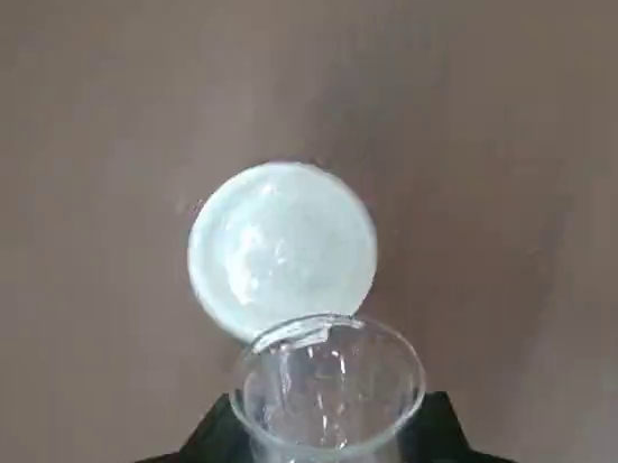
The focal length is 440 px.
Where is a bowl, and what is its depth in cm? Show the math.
Position in the image: (284, 248)
Edges: (188, 271), (371, 221)
Size in the image = sqrt((371 - 188)^2 + (271 - 221)^2) = 190 px
Actual size: about 12.0 cm
Distance = focal length * actual size / size in the image = 440 * 12.0 / 190 = 27.8 cm
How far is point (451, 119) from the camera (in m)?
0.327
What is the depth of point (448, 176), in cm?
33.3
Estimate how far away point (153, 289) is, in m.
0.313
